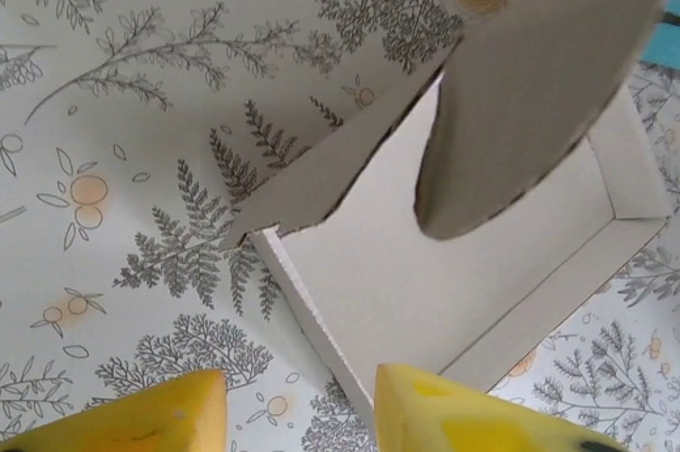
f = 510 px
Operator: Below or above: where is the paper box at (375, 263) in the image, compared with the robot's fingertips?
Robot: Above.
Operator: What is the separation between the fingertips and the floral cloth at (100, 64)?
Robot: Roughly 5.8 in.
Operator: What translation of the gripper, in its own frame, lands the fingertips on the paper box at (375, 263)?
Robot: Right: 1.5 in, down: 2.2 in and forward: 5.3 in.
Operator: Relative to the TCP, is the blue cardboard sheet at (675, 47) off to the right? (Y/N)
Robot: Y.
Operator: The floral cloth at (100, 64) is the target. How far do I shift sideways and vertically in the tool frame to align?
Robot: Left: 2.9 in and up: 1.4 in.
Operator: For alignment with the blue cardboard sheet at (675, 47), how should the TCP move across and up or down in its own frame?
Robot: Right: 8.7 in and up: 1.1 in.
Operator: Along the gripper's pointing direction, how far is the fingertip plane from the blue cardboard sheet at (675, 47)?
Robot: Roughly 9.3 in.
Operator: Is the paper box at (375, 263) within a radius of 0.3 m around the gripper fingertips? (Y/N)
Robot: Y.
